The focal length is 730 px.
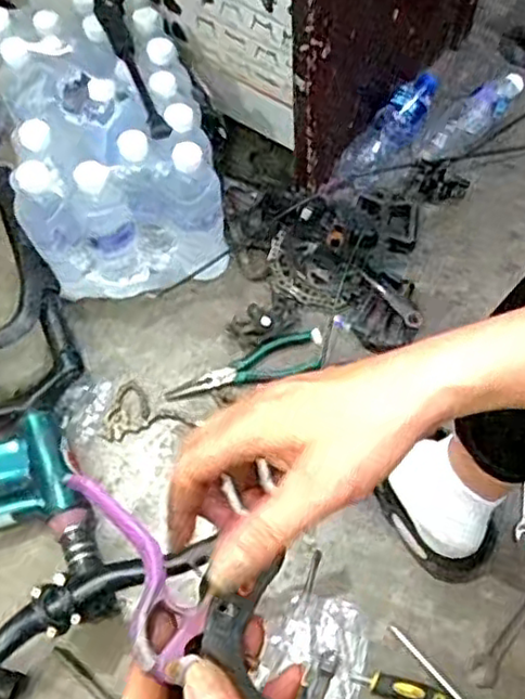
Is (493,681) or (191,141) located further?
(191,141)

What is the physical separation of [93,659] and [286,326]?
438 mm

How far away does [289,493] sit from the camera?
13.17 inches

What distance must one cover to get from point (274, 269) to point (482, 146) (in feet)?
1.252

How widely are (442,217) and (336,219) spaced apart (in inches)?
6.29

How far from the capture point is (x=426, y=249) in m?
1.001

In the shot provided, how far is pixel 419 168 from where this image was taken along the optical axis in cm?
102.9

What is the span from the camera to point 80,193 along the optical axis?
32.75 inches

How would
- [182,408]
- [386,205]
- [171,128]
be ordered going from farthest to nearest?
[386,205], [182,408], [171,128]

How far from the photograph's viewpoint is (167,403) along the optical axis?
91.6 centimetres

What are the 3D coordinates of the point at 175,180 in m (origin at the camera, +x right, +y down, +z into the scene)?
(-0.099, -0.194, 0.839)

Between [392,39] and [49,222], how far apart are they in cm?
57.4

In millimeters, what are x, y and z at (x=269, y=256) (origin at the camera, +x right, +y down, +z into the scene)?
(10, -128, 997)

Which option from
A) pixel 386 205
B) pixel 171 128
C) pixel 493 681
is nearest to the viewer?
pixel 493 681

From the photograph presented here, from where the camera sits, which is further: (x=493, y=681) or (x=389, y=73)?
(x=389, y=73)

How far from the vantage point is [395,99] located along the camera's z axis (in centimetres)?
106.9

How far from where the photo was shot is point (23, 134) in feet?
2.819

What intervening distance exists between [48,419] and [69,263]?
0.192m

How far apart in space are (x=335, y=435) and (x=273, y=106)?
0.783 metres

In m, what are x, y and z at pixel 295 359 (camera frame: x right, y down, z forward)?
(0.043, 0.012, 0.940)

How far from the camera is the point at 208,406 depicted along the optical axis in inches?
35.87

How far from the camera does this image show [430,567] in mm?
797

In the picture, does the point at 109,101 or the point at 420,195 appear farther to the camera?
the point at 420,195
